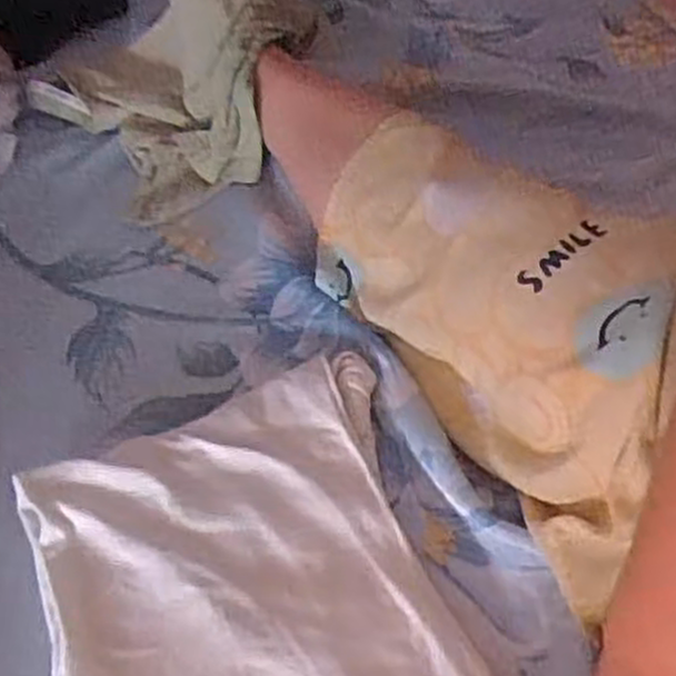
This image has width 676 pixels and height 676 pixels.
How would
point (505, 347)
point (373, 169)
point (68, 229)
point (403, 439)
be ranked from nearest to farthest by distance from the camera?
point (505, 347), point (403, 439), point (373, 169), point (68, 229)

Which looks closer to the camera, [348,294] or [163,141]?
[348,294]

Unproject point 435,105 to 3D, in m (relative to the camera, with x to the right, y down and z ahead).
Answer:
(0.086, -0.206, 0.769)

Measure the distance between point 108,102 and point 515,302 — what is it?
1.621 ft

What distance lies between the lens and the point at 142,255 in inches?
28.80

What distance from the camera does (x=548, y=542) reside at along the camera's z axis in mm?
498

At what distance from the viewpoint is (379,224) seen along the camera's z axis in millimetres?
635

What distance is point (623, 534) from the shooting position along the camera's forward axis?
454 millimetres

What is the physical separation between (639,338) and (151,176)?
1.553 feet

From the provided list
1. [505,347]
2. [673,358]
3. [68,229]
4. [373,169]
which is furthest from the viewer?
[68,229]

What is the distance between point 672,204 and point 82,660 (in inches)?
21.17

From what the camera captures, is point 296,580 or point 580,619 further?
point 296,580

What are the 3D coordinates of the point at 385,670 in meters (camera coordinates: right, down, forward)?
(0.026, 0.180, 0.490)

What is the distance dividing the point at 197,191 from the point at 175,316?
0.442 ft

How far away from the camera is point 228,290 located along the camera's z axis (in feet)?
2.292

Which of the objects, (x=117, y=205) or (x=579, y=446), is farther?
(x=117, y=205)

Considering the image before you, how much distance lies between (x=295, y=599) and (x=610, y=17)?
675 millimetres

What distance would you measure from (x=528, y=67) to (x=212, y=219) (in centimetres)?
33.7

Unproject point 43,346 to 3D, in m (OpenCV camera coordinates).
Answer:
(-0.223, 0.006, 0.673)

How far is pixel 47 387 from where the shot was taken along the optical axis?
2.131 ft

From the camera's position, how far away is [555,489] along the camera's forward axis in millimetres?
510

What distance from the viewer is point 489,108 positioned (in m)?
0.772

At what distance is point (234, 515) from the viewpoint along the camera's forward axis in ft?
1.845
